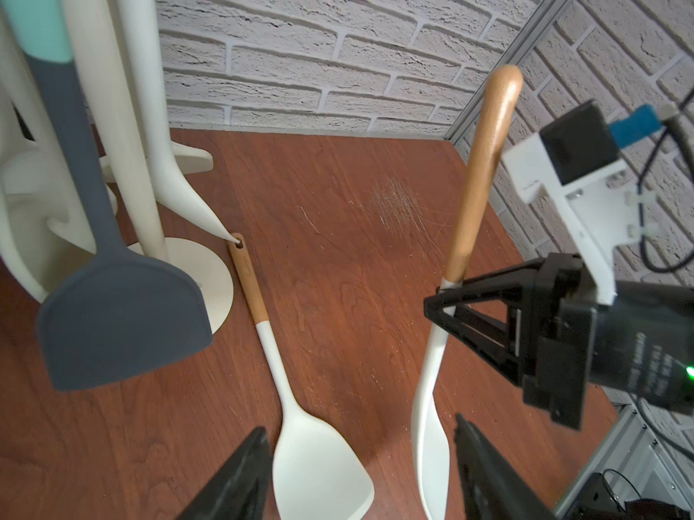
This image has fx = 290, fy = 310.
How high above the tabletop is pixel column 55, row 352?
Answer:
14.3 cm
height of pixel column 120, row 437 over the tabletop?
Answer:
0.0 cm
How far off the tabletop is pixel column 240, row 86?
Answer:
5.0 cm
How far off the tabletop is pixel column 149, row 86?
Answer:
24.6 cm
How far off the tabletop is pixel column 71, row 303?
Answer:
16.8 cm
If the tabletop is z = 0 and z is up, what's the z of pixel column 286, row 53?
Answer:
11.0 cm
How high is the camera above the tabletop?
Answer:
38.2 cm
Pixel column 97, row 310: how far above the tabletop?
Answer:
16.0 cm
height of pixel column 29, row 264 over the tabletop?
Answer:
17.3 cm
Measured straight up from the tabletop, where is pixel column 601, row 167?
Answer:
33.6 cm
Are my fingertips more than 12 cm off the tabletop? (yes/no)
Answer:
yes
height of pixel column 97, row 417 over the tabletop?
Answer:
0.0 cm
